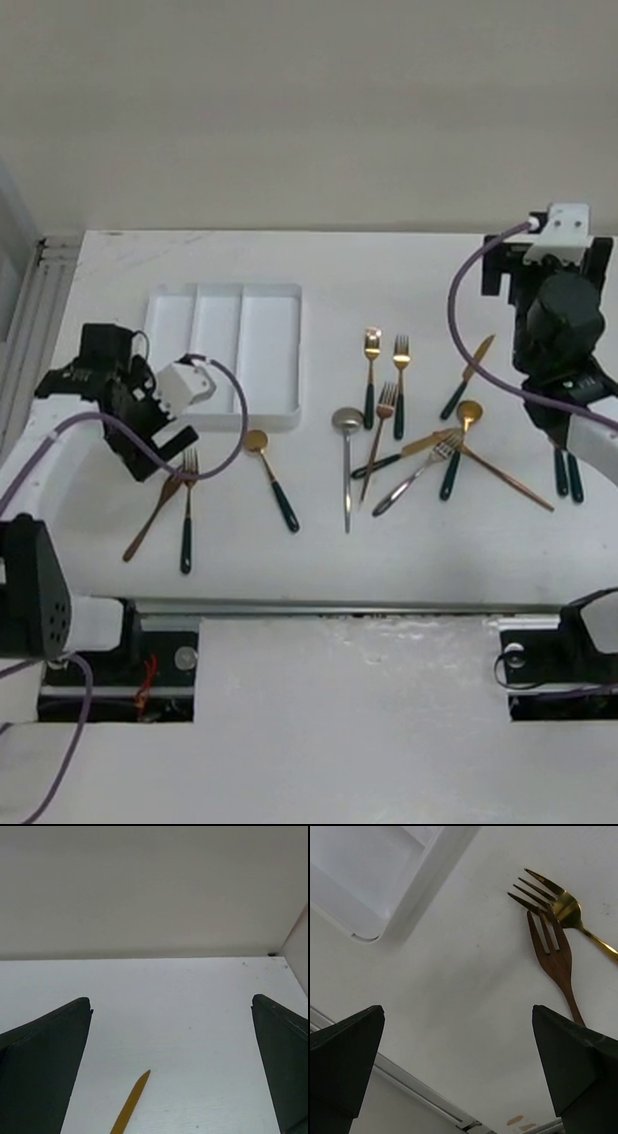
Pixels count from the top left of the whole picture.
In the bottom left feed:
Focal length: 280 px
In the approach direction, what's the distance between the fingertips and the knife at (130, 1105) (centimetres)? Approximately 1.8 cm.
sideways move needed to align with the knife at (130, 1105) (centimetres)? Left 6.5 cm.
